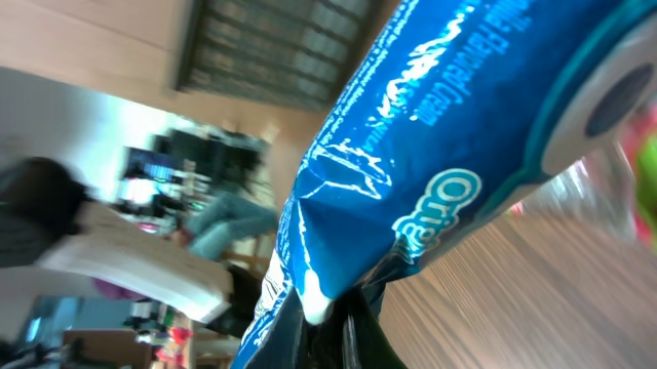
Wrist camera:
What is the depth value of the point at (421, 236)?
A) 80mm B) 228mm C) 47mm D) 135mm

A

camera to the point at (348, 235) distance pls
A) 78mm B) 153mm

A

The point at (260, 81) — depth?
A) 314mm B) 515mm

B

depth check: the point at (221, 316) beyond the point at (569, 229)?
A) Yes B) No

A

